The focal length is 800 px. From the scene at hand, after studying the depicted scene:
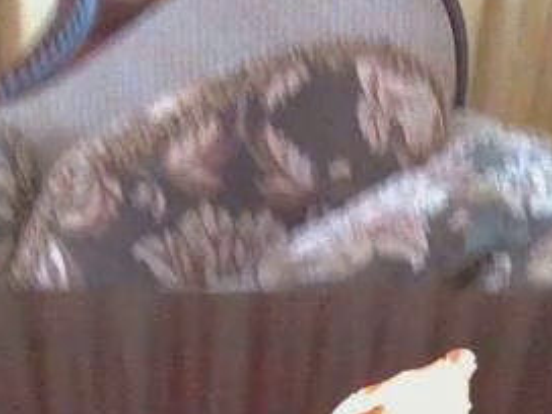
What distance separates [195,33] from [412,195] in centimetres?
60.0

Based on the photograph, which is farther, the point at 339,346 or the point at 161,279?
the point at 161,279

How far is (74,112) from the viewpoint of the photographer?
1.555 meters

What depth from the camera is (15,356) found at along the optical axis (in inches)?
14.93

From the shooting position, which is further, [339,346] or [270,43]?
[270,43]

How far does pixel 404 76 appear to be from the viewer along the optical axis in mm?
1410

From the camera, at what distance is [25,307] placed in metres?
0.430

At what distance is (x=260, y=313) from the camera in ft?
1.472

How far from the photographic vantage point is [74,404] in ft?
1.130

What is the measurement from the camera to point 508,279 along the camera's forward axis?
998 millimetres

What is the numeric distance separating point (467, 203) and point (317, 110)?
14.45 inches

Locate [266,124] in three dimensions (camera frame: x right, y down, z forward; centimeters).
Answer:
(-1.4, -13.8, 137.7)

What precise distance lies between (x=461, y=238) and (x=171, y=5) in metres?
0.800

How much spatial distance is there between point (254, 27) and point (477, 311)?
1.148m

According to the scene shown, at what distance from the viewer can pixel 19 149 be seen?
1453 mm

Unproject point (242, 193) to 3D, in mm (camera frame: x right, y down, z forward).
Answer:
(-56, -21, 1375)

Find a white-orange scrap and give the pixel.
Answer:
(404, 398)

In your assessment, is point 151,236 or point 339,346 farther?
point 151,236
